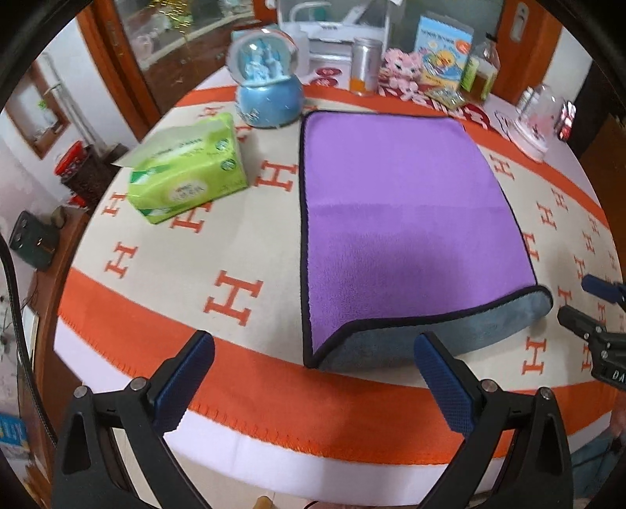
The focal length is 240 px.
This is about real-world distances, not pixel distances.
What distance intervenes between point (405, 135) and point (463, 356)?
0.968 ft

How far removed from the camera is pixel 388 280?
0.703 ft

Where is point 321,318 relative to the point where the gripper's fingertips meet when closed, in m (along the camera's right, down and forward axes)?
(0.009, 0.010, 0.072)

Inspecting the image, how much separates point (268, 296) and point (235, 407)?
10.7cm

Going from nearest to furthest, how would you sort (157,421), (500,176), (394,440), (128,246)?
(157,421) < (394,440) < (128,246) < (500,176)

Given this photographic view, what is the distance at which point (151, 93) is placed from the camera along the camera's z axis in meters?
0.712

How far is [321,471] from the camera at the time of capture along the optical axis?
151 millimetres

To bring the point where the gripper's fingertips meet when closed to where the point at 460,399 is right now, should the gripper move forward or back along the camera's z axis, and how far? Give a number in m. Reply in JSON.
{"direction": "back", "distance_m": 0.066}

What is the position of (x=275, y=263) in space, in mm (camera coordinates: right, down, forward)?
(-34, -2, 229)

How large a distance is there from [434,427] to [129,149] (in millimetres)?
1672

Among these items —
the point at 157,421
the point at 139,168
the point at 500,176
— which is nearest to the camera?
the point at 157,421

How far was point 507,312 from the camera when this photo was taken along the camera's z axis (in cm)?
18.3

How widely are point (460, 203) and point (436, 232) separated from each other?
66 millimetres

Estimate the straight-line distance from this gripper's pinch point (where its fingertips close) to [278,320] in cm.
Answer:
8.3

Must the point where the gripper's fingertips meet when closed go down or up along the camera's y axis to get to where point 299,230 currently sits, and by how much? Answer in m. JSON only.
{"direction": "up", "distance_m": 0.070}

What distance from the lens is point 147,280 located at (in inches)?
8.84

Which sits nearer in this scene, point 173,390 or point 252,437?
point 173,390

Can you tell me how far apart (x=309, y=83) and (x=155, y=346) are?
50.1 centimetres

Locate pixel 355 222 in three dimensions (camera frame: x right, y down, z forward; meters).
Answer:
(0.044, -0.043, 0.238)

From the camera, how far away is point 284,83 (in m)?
0.256

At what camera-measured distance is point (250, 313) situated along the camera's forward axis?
21.0cm

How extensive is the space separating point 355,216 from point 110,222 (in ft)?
1.133

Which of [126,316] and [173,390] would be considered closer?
[173,390]

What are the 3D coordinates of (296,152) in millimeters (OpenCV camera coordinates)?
(-19, -146, 288)

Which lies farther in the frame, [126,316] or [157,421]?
[126,316]

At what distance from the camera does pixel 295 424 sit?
17.1 centimetres

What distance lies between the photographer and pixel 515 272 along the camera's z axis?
213 millimetres
